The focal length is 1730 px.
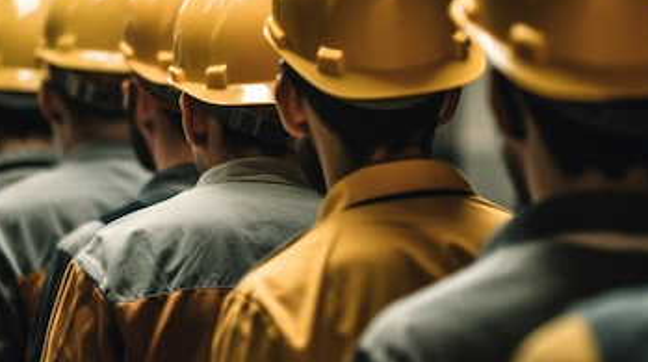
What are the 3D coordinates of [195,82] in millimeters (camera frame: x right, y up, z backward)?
(-216, 166, -2908)

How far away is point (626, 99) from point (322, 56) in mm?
635

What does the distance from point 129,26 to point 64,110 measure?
0.41 metres

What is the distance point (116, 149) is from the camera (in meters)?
3.71

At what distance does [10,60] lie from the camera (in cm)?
424

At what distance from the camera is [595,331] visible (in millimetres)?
1368

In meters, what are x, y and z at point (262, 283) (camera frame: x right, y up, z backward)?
(-0.07, -0.12, -2.11)

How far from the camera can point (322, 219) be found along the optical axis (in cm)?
224

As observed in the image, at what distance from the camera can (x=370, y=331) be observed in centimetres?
171

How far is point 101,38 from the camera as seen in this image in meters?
3.85

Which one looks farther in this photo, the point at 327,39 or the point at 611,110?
the point at 327,39

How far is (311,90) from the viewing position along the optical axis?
2309mm

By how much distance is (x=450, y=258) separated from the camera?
7.13 ft

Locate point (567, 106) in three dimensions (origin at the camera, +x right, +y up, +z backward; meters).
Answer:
(0.24, 0.07, -1.74)

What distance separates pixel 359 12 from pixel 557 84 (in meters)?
0.60

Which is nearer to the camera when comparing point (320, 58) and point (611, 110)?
point (611, 110)

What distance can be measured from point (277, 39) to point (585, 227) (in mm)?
798

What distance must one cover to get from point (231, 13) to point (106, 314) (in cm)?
55

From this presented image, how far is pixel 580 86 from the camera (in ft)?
5.65

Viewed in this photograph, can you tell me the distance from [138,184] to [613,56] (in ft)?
6.90

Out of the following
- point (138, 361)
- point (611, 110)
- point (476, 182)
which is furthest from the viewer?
point (476, 182)

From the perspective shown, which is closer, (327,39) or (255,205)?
(327,39)

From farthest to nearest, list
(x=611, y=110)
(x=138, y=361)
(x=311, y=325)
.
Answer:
(x=138, y=361) → (x=311, y=325) → (x=611, y=110)
